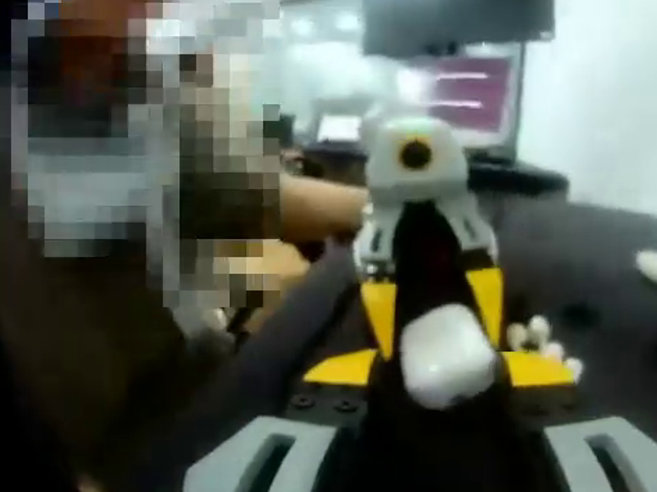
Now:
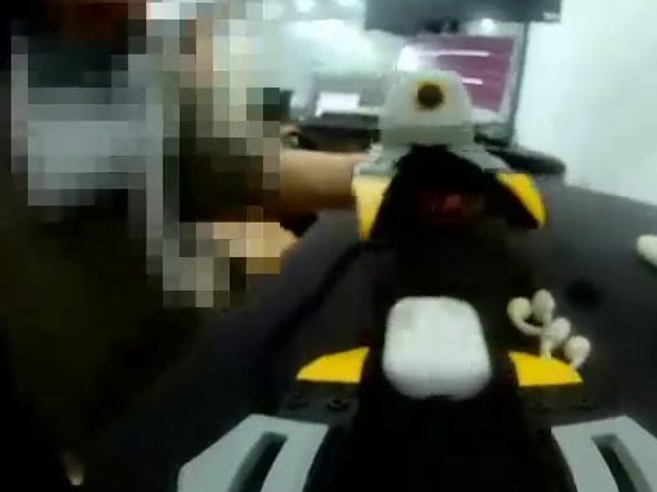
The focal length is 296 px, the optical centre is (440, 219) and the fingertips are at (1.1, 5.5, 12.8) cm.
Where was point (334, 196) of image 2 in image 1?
[339, 225]
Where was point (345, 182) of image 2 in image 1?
[350, 214]
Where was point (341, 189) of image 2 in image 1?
[346, 220]
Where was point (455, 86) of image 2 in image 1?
[443, 140]
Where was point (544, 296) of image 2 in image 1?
[539, 322]
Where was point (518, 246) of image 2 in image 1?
[517, 269]
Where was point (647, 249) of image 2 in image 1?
[646, 265]
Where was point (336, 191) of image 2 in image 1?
[341, 221]
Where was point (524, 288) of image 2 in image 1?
[520, 311]
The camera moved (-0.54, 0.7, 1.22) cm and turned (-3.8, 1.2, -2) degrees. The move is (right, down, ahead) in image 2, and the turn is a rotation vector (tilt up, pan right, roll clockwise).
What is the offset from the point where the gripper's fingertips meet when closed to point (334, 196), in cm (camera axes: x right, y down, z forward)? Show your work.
Match in image 1: (339, 225)
Lens distortion: small
With the camera's turn undone = (339, 225) rotated by (3.8, -1.2, 2) degrees = (332, 202)
Parallax in y = 202 − 196 = 6 px, too small to triangulate
Estimated depth ≈ 29.7 cm
Right of the camera ≈ -11.2 cm
Down from the camera ≈ -2.4 cm
From the fingertips = (right, down, depth) − fingertips = (-11.2, -2.4, 29.7) − (1.1, 5.5, 12.8) = (-12.3, -7.9, 16.9) cm
Between the fingers? no
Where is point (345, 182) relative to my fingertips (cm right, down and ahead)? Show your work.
Match in image 1: (350, 214)
Lens distortion: small
With the camera's turn undone = (350, 214) rotated by (3.8, -1.2, 2) degrees = (343, 191)
Parallax in y = 191 − 182 = 9 px, too small to triangulate
Estimated depth ≈ 29.6 cm
Right of the camera ≈ -9.9 cm
Down from the camera ≈ -3.9 cm
From the fingertips = (right, down, depth) − fingertips = (-9.9, -3.9, 29.6) − (1.1, 5.5, 12.8) = (-11.0, -9.4, 16.8) cm
Between the fingers? no
